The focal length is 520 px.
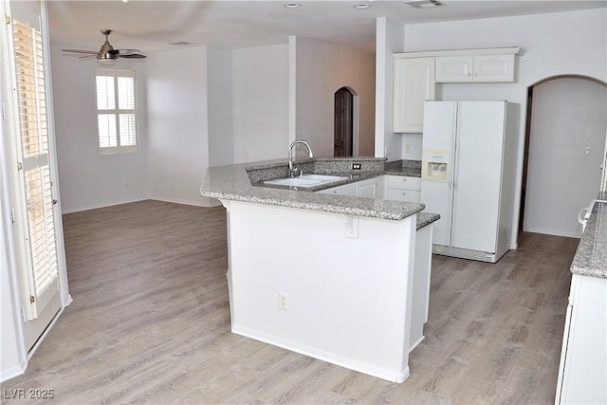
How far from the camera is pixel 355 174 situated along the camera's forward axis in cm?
566

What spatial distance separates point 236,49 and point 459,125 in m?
4.42

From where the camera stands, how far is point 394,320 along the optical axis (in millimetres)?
2924

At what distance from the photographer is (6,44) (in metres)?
2.96

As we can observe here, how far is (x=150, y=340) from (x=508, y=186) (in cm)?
395

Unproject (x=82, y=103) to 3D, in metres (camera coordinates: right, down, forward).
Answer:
(-3.39, -1.52, 8.05)

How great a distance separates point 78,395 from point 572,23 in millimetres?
5353

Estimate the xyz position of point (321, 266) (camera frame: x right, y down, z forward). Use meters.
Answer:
(0.11, 0.38, 3.12)

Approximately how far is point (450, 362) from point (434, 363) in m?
0.10

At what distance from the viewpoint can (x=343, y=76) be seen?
7941 mm

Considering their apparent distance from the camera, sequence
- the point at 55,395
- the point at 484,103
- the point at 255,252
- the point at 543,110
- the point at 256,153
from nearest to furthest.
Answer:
the point at 55,395 < the point at 255,252 < the point at 484,103 < the point at 543,110 < the point at 256,153

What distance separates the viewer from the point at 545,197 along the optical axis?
21.0 feet

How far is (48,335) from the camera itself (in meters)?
3.55

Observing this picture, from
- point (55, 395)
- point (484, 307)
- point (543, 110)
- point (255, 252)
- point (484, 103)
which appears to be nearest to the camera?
point (55, 395)

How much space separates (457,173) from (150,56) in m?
5.78

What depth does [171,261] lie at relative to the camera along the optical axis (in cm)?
535

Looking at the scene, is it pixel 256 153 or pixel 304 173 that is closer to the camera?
pixel 304 173

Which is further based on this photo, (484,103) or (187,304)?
(484,103)

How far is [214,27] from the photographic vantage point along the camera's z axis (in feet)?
20.3

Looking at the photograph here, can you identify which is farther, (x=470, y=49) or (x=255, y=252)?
(x=470, y=49)

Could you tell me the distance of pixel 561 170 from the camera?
6.26 metres

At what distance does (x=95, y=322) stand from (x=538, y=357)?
301cm

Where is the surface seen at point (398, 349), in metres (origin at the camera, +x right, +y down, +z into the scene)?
(0.54, 0.83, 2.94)
